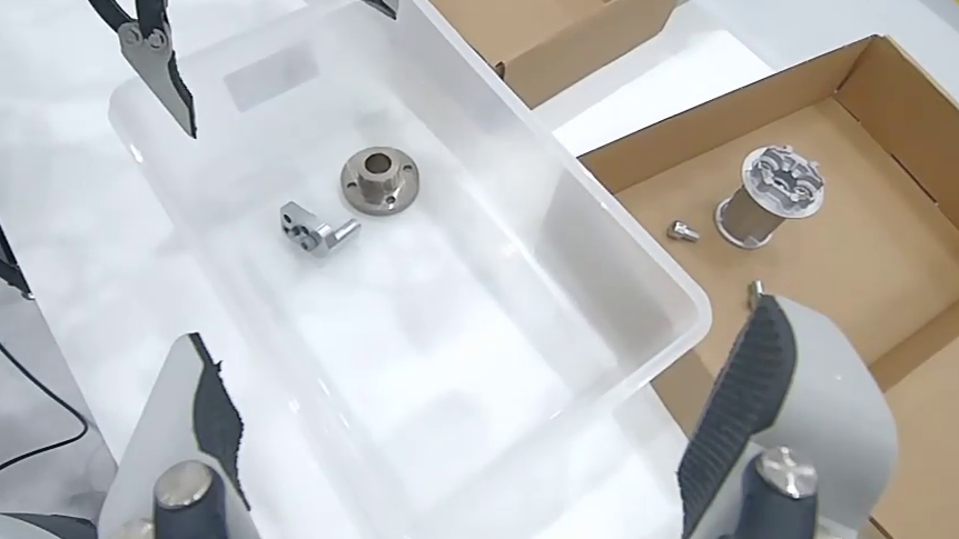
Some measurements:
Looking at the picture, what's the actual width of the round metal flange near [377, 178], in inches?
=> I'd put it at 2.2 in.
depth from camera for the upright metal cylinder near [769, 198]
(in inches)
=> 13.8 in from the camera.
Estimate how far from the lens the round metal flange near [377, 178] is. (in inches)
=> It's 14.5 in away.
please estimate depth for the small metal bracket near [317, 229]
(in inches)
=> Estimated at 13.7 in.
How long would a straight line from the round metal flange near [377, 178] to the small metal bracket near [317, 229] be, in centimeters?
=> Just about 5.4 cm.
